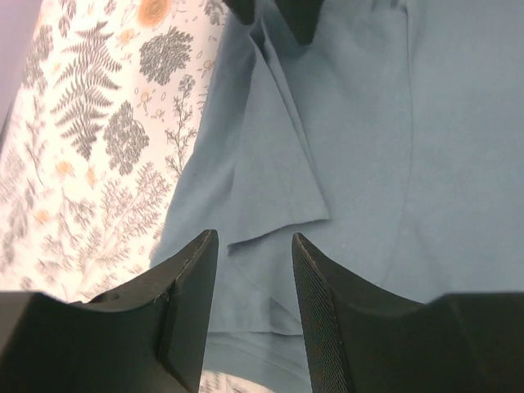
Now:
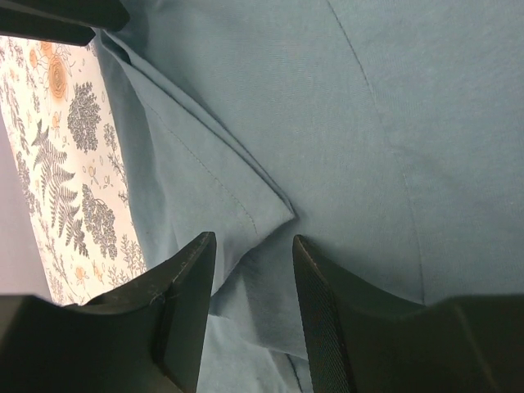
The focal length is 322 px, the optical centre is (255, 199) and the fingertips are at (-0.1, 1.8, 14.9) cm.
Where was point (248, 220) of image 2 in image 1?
[296, 206]
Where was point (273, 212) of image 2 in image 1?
[319, 207]
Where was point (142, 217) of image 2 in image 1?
[198, 162]
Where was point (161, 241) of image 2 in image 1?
[202, 186]
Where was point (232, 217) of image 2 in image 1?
[284, 198]
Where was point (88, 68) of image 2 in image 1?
[198, 26]
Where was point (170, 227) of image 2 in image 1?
[223, 181]
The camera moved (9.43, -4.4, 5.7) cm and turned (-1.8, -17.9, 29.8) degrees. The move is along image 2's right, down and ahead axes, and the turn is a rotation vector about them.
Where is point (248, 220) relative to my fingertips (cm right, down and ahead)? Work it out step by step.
Same point in image 1: (296, 206)
Lens distortion: small
With the camera's turn undone = (296, 206) rotated by (1.8, 17.9, -29.8) degrees = (396, 146)
Disparity in x = 396 - 248 = 148 px
Pixels from centre = 396 - 255 = 141 px
Depth = (focal length * move right - pixels from centre * move ahead) / disparity = (322 * 9.43 - 141 * 5.7) / 148 = (3036.46 - 803.7) / 148 = 2232.76 / 148 = 15.1 cm
Right of the camera = (x - centre x) * depth / focal length = (248 - 255) * 15.1 / 322 = -0.3 cm
Down from the camera = (y - centre y) * depth / focal length = (220 - 199) * 15.1 / 322 = 1.0 cm
Offset = (right, down, depth) - fingertips = (-0.3, 1.0, 15.1) - (-0.1, 1.8, 14.9) = (-0.2, -0.8, 0.2) cm
Between the fingers? maybe
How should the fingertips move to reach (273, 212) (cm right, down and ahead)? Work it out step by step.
Same point in image 1: (319, 207)
Lens distortion: small
With the camera's turn undone = (319, 207) rotated by (1.8, 17.9, -29.8) degrees = (422, 133)
Disparity in x = 422 - 273 = 149 px
Pixels from centre = 422 - 255 = 167 px
Depth = (focal length * move right - pixels from centre * move ahead) / disparity = (322 * 9.43 - 167 * 5.7) / 149 = (3036.46 - 951.9) / 149 = 2084.56 / 149 = 14.0 cm
Right of the camera = (x - centre x) * depth / focal length = (273 - 255) * 14.0 / 322 = 0.8 cm
Down from the camera = (y - centre y) * depth / focal length = (212 - 199) * 14.0 / 322 = 0.6 cm
Offset = (right, down, depth) - fingertips = (0.8, 0.6, 14.0) - (-0.1, 1.8, 14.9) = (0.9, -1.2, -0.9) cm
Between the fingers? maybe
